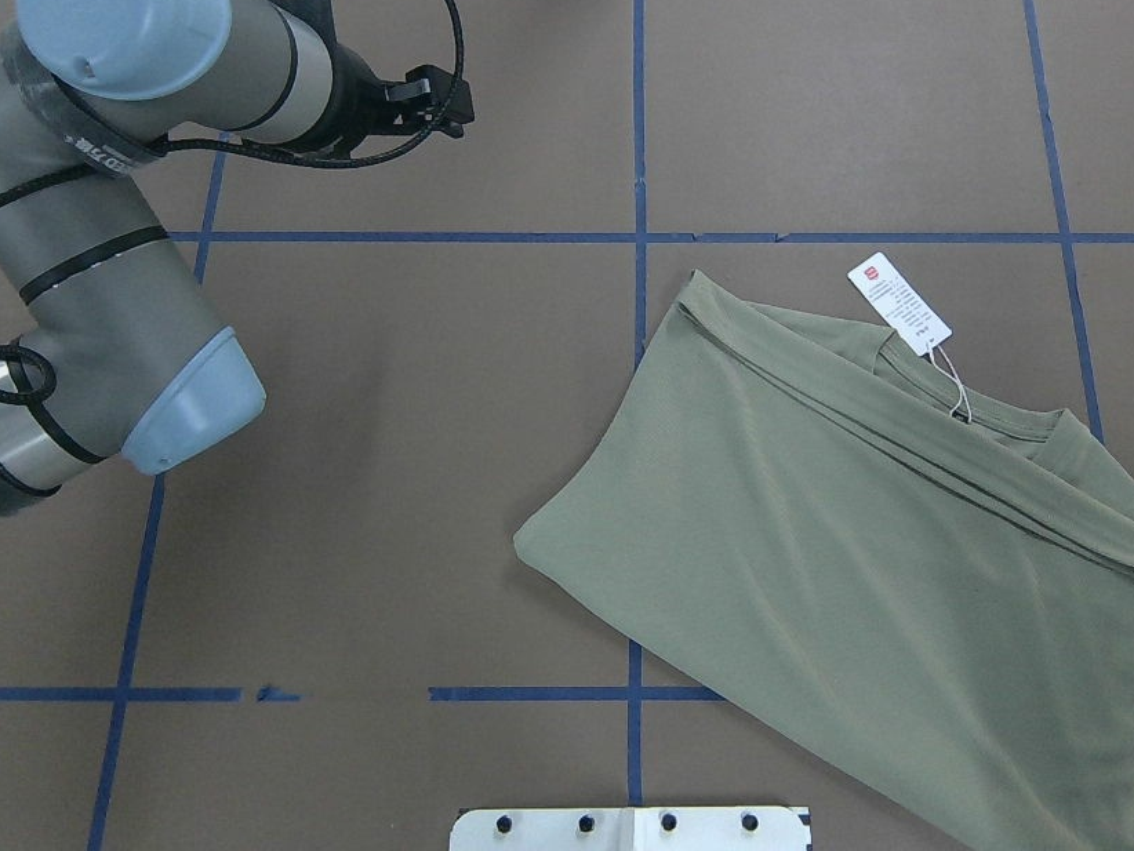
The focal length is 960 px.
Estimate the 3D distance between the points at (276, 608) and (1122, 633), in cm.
67.6
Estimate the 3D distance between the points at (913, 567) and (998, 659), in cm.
9.4
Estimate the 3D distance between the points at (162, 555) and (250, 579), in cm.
7.6
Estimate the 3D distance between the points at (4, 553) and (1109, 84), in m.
1.093
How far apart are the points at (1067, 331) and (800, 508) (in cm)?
29.6
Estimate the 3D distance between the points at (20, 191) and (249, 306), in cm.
42.2
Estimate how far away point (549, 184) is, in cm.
92.2
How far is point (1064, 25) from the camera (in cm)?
98.8
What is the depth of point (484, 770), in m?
0.736
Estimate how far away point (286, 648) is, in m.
0.764
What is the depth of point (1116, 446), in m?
0.830
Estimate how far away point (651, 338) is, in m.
0.854
